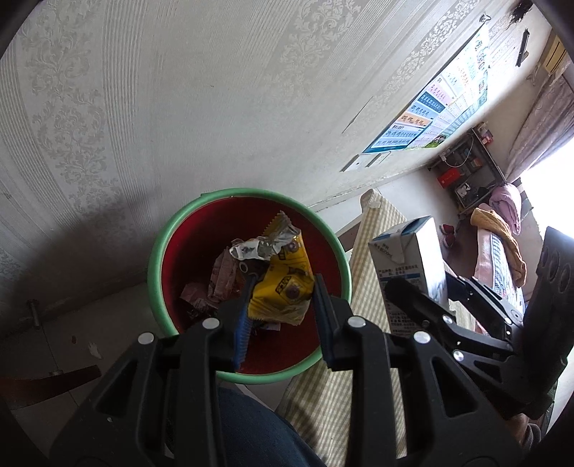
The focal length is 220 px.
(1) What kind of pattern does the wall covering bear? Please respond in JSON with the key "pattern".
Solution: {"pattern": "floral with stripes"}
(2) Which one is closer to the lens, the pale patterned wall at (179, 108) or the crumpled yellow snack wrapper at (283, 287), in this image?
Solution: the crumpled yellow snack wrapper
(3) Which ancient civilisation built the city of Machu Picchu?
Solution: The Inca civilisation
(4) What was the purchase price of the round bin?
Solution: The price of the bin cannot be determined from the photograph.
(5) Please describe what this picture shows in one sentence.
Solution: A black gripper holds a crumpled yellow wrapper over a round bin with a green rim and a red interior, beside a patterned wall and a table with a box on it.
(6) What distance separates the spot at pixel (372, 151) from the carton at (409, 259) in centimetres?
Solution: 64.2 centimeters
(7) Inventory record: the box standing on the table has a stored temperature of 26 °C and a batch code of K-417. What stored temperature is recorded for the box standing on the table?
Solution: 26 °C
